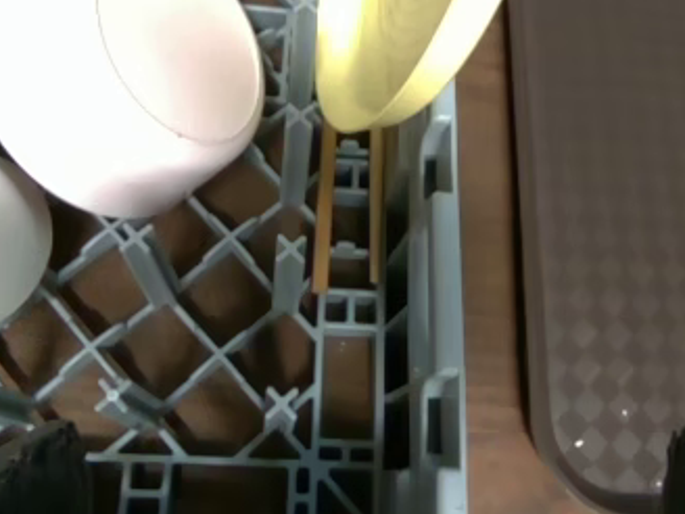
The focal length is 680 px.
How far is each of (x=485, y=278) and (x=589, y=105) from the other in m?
0.126

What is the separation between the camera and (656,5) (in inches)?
16.12

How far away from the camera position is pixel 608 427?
1.067 feet

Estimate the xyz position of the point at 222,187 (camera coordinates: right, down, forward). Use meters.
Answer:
(-0.059, -0.035, 0.337)

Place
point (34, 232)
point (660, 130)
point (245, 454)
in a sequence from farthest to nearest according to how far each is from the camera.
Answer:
point (660, 130) → point (245, 454) → point (34, 232)

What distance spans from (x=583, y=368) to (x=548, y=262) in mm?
56

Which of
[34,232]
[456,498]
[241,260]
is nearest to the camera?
[456,498]

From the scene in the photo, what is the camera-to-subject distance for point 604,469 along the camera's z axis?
0.319 meters

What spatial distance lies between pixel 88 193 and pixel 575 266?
9.31 inches

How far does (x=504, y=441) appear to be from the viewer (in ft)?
1.048

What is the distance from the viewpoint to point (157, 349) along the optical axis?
0.313 meters

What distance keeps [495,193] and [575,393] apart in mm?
110

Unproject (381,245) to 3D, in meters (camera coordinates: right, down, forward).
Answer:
(0.019, -0.006, 0.324)

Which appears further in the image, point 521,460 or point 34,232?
point 521,460

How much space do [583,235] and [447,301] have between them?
0.505ft

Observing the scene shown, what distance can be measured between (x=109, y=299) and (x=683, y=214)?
0.302 m

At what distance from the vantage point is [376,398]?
0.998 feet

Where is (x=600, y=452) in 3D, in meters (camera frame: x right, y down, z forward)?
(0.123, 0.093, 0.321)

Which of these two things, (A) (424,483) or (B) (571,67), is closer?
(A) (424,483)

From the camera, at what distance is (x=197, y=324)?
30.5 centimetres

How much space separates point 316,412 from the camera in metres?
0.300

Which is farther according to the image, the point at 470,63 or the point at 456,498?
the point at 470,63

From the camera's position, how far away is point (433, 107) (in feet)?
0.849
